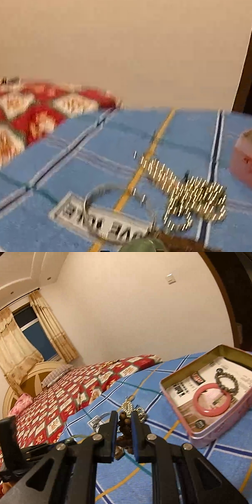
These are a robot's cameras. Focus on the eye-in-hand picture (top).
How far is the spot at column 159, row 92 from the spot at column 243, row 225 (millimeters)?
1265
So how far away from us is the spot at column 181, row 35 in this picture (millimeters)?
1286
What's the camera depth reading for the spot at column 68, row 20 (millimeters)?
1364
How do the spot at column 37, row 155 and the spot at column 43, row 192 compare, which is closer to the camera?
spot at column 43, row 192
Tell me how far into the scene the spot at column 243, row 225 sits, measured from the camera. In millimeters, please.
214
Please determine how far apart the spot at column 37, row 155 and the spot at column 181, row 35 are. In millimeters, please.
1210
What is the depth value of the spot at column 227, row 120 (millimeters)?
426
